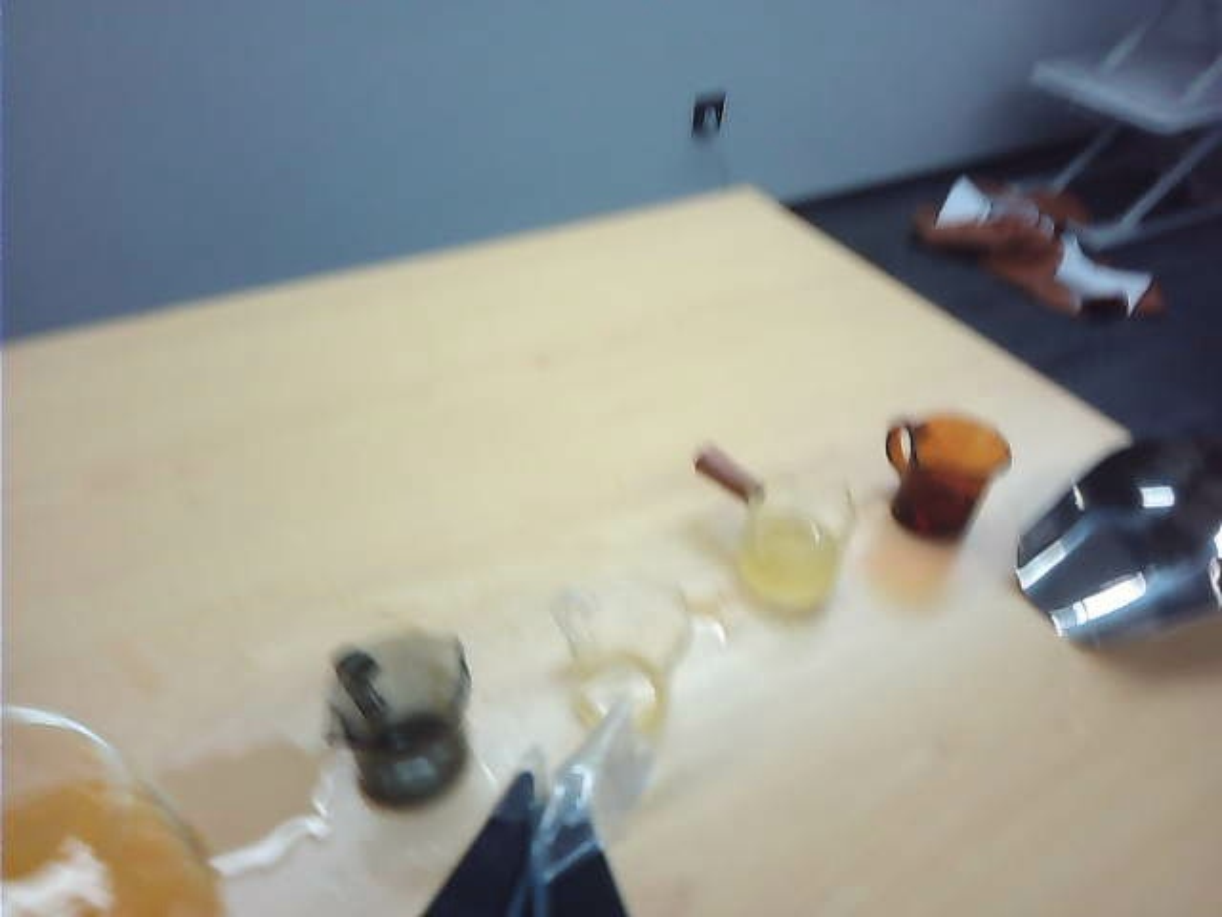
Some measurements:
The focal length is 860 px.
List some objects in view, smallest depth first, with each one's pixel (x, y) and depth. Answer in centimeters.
clear glass cup: [625, 639]; 46.9 cm
amber glass mug: [946, 465]; 51.8 cm
clear glass cup: [795, 533]; 53.5 cm
brown shoe: [1064, 277]; 238.7 cm
brown shoe: [974, 216]; 261.0 cm
white folding chair: [1163, 77]; 265.8 cm

